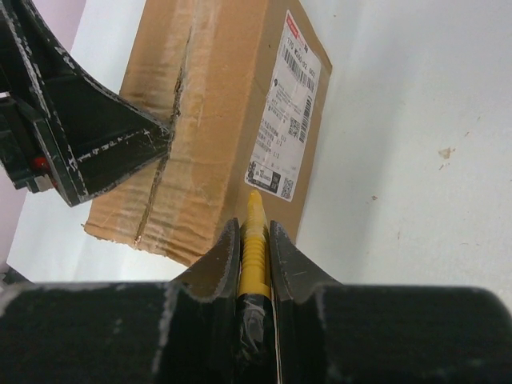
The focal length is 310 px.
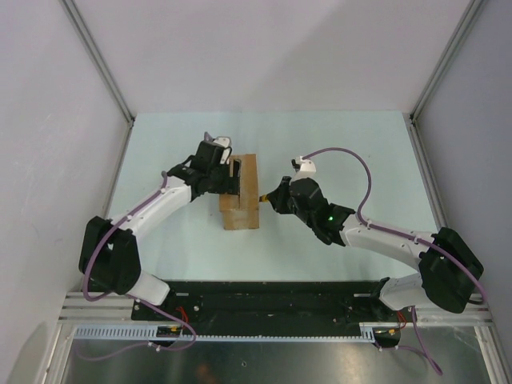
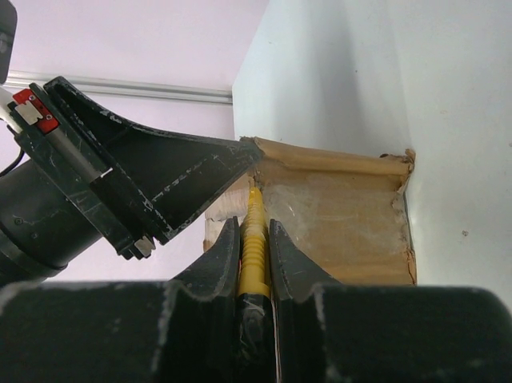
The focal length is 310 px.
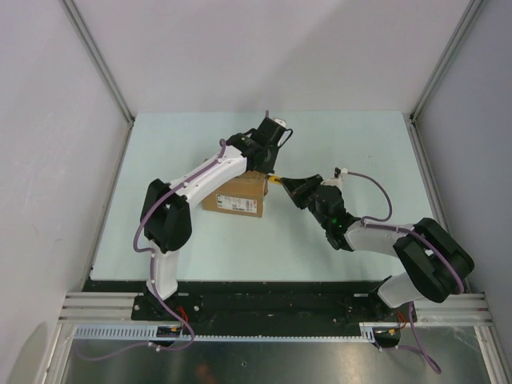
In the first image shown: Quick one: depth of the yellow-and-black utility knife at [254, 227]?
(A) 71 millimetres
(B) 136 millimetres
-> B
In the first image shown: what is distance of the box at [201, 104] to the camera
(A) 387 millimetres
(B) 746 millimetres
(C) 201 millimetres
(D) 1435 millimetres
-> C
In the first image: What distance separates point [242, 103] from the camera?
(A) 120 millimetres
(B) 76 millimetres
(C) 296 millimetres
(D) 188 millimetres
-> D
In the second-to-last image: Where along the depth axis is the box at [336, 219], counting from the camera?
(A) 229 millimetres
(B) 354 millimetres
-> A
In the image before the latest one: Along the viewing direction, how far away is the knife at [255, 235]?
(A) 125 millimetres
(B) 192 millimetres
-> A
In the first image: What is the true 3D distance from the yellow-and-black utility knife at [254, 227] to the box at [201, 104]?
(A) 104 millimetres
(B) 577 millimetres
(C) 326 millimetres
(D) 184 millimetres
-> A
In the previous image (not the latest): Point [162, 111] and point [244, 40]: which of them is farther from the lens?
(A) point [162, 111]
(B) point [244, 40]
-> A
